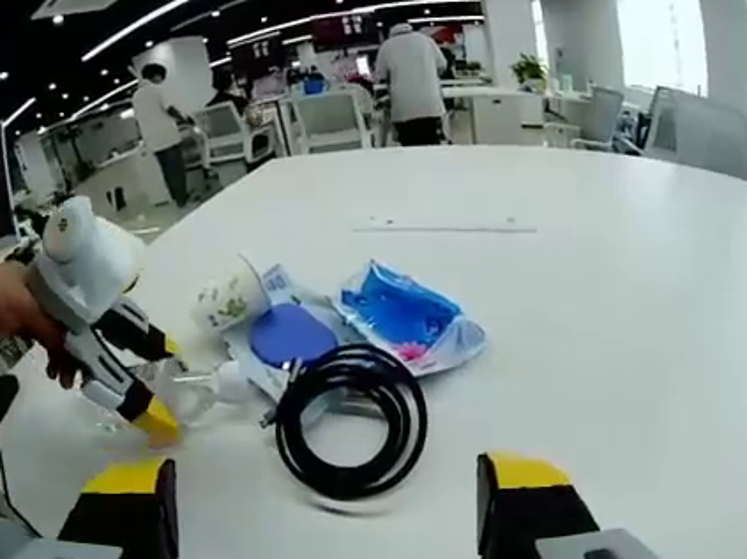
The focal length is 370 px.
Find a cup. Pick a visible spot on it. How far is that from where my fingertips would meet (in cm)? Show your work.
Where the fingertips would meet: at (355, 456), depth ≈ 12.8 cm
Cup: at (233, 300), depth ≈ 37.8 cm
Ahead = object depth - fingertip depth = 37.8 - 12.8 = 25.0 cm
Right of the fingertips ≈ -10.4 cm
Down from the fingertips ≈ -5.9 cm
Distance = √(ahead² + right² + down²) = √(25.0² + (-10.4)² + (-5.9)²) = 27.7 cm
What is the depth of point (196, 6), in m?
3.915
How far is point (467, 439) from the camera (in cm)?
25.2
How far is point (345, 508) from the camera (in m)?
0.226
